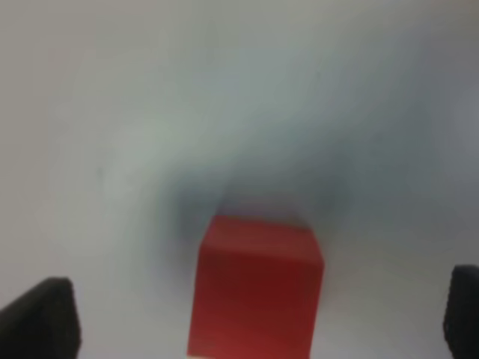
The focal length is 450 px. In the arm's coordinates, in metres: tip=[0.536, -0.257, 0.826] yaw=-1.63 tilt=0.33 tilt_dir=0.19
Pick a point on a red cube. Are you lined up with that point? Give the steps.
Red cube: pixel (256, 288)
Going straight down, the gripper lands at: (252, 267)
Offset right in the picture: about 0.001 m
Offset up in the picture: about -0.007 m
Picture right, in the arm's axes = (cos(yaw), sin(yaw)) = (cos(-1.63), sin(-1.63)) = (-0.059, -0.998)
Picture up, in the arm's axes = (-sin(yaw), cos(yaw)) = (0.998, -0.059)
Move = offset right * picture right + offset up * picture up = 0.001 * (-0.059, -0.998) + (-0.007) * (0.998, -0.059) = (-0.007, -0.001) m
Target = tip + move = (0.536, -0.257) + (-0.007, -0.001) = (0.529, -0.258) m
Distance to move = sqrt((-0.007)^2 + (-0.001)^2) = 0.007 m
Lined up (within 0.02 m)? 0.007 < 0.02, so yes
